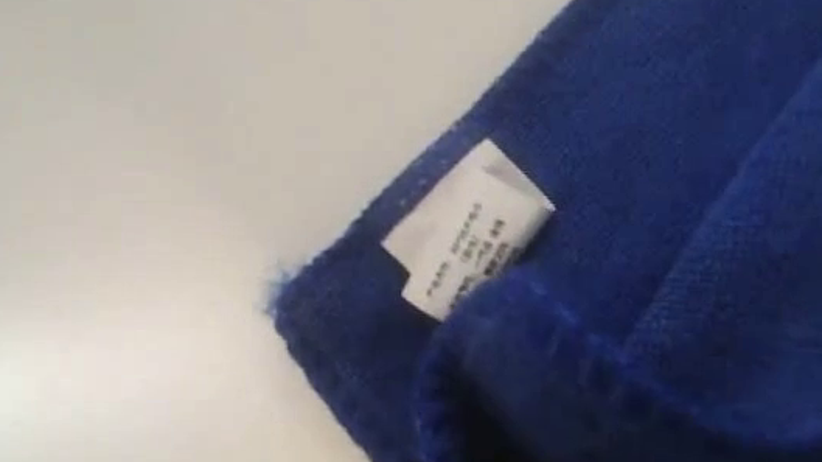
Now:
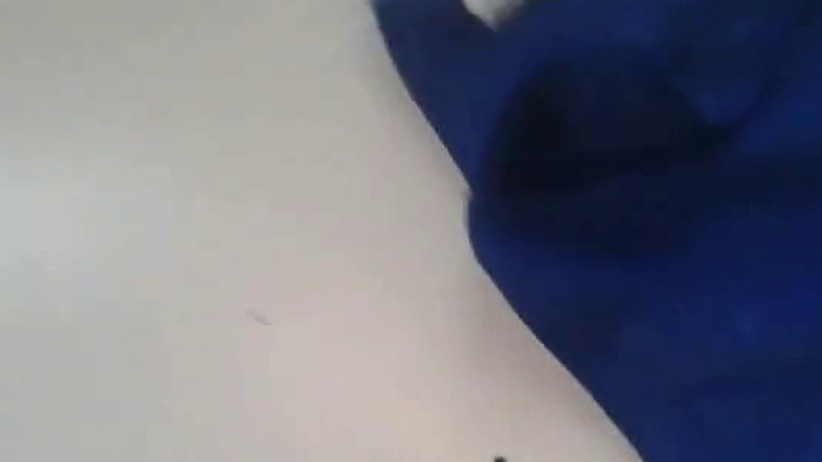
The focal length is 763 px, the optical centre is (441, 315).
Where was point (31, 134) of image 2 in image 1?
out of view
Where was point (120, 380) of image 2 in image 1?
out of view
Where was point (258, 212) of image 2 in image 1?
out of view
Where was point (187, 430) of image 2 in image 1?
out of view
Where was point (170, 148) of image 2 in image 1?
out of view
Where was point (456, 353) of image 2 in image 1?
out of view
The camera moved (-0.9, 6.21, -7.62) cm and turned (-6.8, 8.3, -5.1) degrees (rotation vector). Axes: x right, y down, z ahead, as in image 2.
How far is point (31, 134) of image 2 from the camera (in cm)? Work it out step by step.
Same point in image 1: out of view, so can't triangulate
Depth by eye ≈ 24.3 cm
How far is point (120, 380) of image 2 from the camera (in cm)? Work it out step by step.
Same point in image 1: out of view, so can't triangulate
Depth by eye ≈ 24.8 cm
